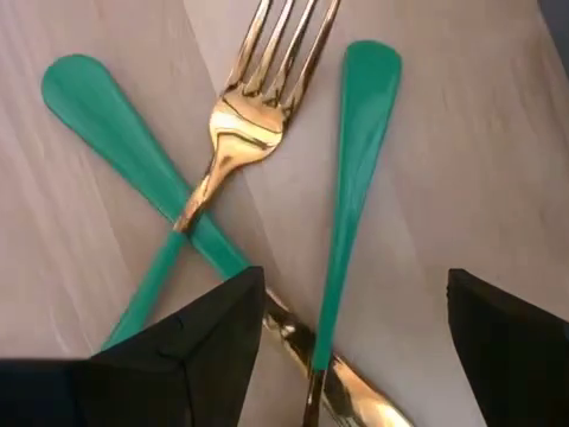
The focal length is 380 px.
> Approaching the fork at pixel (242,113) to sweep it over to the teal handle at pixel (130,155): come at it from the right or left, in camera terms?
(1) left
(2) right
2
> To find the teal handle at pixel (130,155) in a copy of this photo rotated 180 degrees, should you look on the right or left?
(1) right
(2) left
1
